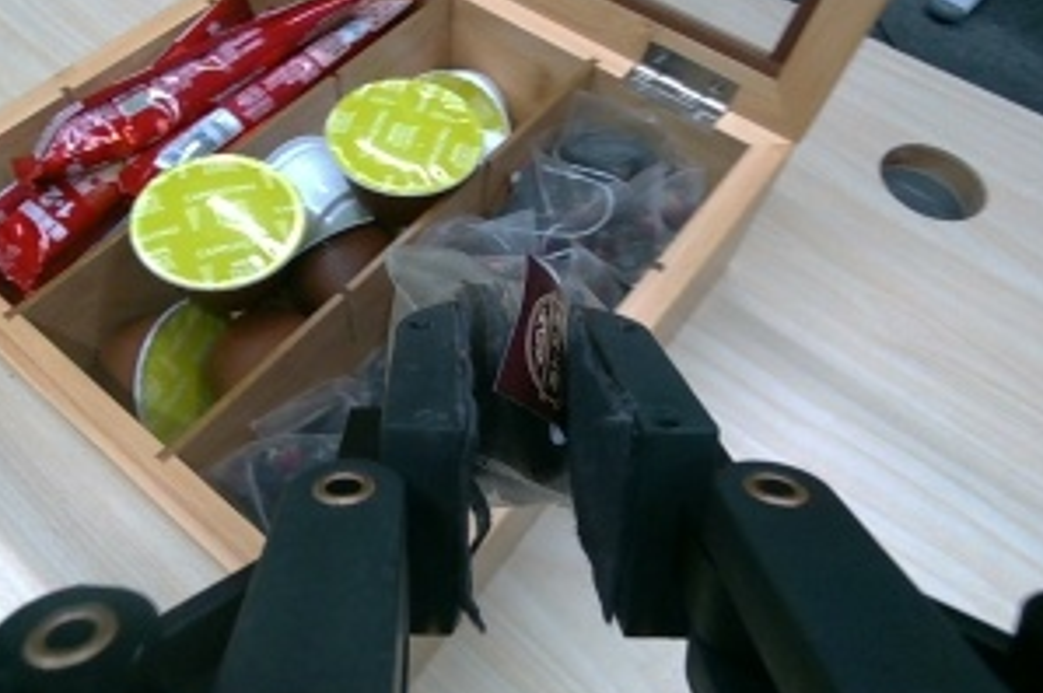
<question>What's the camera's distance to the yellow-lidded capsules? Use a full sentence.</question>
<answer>From the viewpoint of this photo, the yellow-lidded capsules are 23.5 cm away.</answer>
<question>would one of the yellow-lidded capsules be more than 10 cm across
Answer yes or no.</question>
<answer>no</answer>
